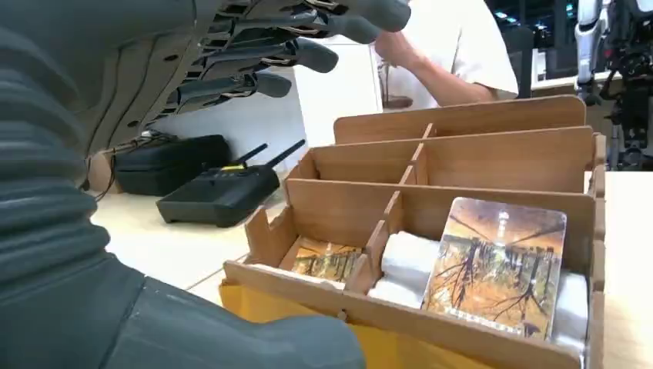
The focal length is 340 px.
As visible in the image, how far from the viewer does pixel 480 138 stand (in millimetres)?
218

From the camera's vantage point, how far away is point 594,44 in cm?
161.1

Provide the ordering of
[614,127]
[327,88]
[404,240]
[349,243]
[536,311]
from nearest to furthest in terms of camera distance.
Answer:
[536,311], [404,240], [349,243], [327,88], [614,127]

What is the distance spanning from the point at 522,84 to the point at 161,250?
1.089m

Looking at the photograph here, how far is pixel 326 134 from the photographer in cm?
48.5

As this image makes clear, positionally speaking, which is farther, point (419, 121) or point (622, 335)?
point (419, 121)

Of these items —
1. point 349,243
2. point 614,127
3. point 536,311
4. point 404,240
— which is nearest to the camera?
point 536,311

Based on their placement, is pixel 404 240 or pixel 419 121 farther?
pixel 419 121

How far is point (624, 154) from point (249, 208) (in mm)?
2085

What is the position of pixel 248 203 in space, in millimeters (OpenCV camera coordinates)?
(-115, 26, 497)

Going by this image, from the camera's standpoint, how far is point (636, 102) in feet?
5.216

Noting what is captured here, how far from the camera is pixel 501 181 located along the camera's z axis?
220 mm

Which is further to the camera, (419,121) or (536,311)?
(419,121)

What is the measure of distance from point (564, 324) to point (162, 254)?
1.391 feet

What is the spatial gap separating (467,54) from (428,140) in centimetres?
57.1

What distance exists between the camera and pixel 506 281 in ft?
0.493

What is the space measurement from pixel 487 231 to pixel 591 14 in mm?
2040

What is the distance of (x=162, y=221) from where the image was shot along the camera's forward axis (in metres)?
0.565

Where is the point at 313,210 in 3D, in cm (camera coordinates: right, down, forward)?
(-0.9, 1.9, 25.8)

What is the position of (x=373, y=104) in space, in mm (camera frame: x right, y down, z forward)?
(83, -141, 579)

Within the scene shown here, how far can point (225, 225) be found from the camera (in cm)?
47.6

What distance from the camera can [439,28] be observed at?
0.701 metres

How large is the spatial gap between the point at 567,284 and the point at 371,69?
49.0cm
